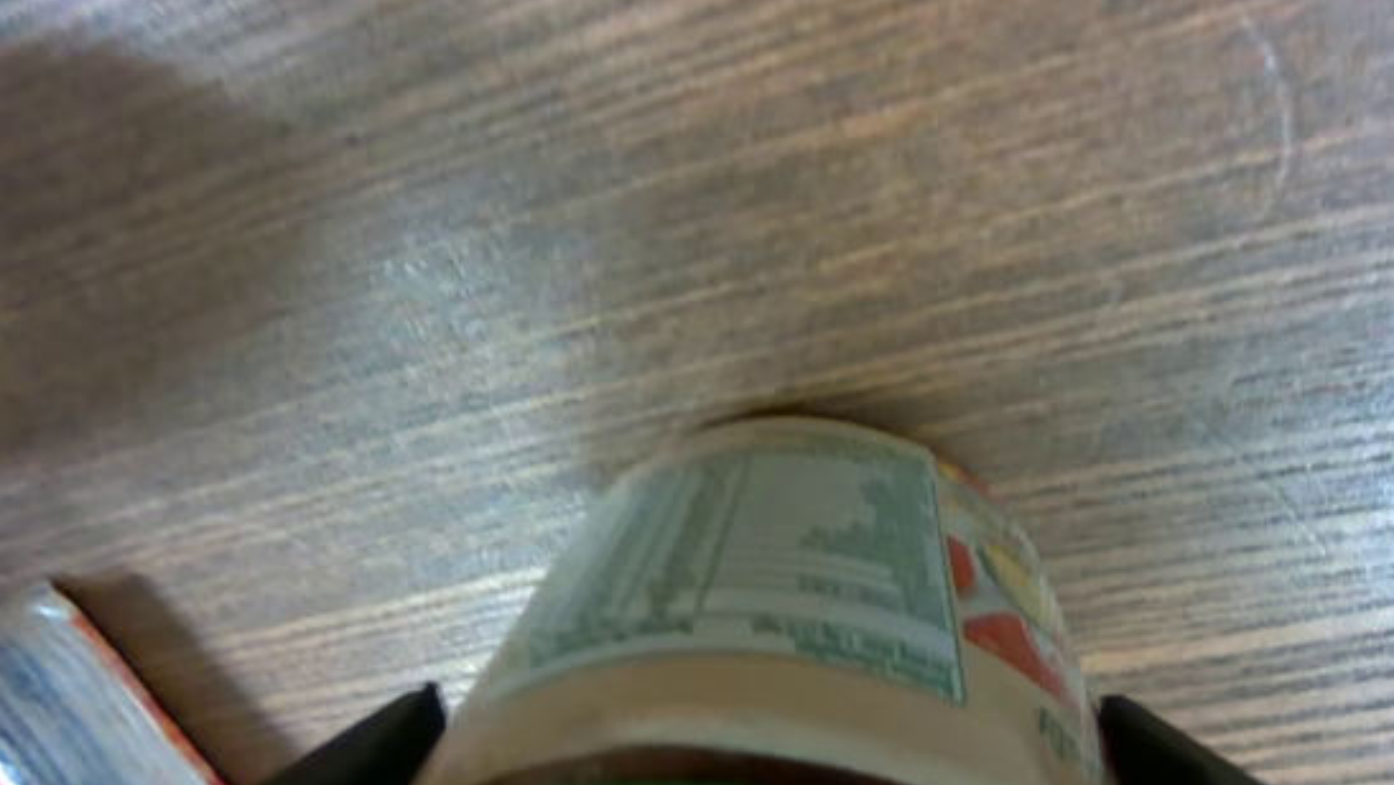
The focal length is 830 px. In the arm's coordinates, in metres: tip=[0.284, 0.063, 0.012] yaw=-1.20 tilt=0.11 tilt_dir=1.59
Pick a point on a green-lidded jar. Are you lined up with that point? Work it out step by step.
Green-lidded jar: pixel (778, 704)
Going straight down, the gripper lands at: (784, 608)
Error right in the image: about 0.003 m
Error up in the image: about 0.025 m, ignoring height (the point only appears below the landing spot because of the viewpoint)
Image right, in the arm's axes = (cos(yaw), sin(yaw)) = (cos(-1.20), sin(-1.20)) = (0.362, -0.932)
Image up, in the arm's axes = (-sin(yaw), cos(yaw)) = (0.932, 0.362)
Move = error right * image right + error up * image up = 0.003 * (0.362, -0.932) + 0.025 * (0.932, 0.362) = (0.024, 0.006) m
Goal = tip + move = (0.284, 0.063) + (0.024, 0.006) = (0.308, 0.069) m
Distance to move = sqrt(0.024^2 + 0.006^2) = 0.025 m
Lined up (within 0.02 m)? 0.025 >= 0.02, so no
